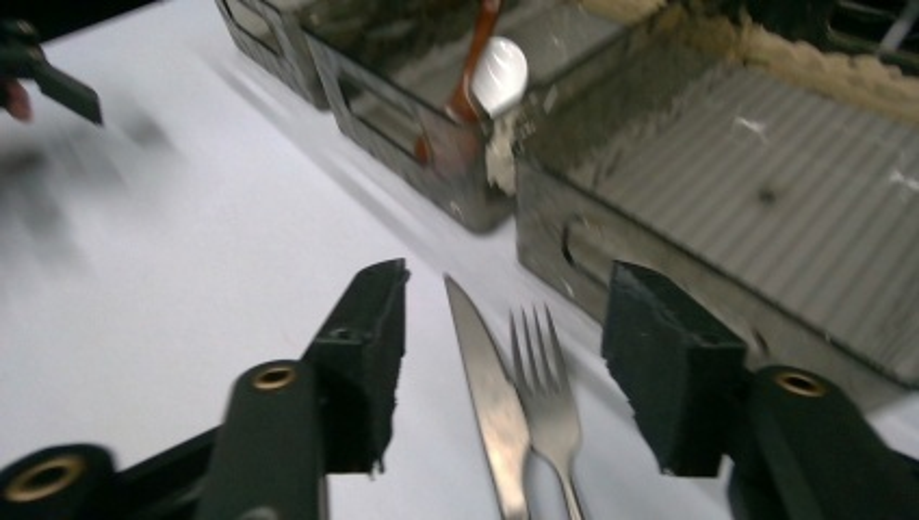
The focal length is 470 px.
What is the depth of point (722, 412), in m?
0.071
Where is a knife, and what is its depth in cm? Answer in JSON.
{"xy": [501, 427], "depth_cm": 19.7}
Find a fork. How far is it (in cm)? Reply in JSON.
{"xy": [545, 388], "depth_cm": 20.4}
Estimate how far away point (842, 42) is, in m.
0.299
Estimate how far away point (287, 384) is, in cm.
6.5
